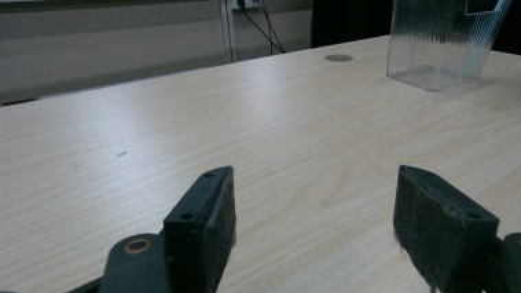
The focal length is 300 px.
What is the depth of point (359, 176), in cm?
21.5
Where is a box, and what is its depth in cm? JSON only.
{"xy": [443, 41], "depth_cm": 32.5}
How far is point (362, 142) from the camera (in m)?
0.257
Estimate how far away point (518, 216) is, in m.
0.180
